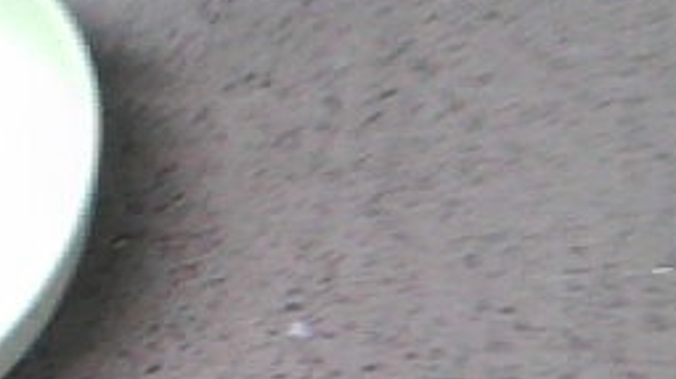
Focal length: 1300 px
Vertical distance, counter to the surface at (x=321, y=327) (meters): 0.000
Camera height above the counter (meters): 0.283
